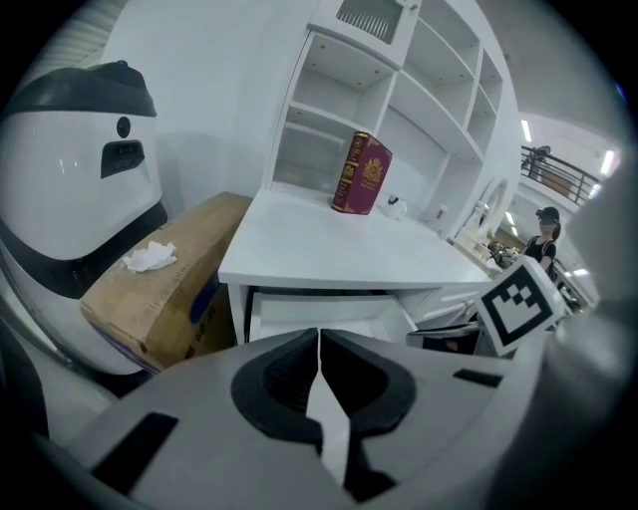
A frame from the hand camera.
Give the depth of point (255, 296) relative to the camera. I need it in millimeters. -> 256 millimeters
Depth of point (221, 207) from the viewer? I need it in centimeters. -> 43.9 centimeters
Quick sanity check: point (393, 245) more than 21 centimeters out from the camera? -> Yes
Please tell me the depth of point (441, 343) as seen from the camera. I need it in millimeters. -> 143 millimeters
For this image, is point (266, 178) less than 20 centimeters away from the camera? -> No
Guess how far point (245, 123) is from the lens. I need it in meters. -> 0.465 meters
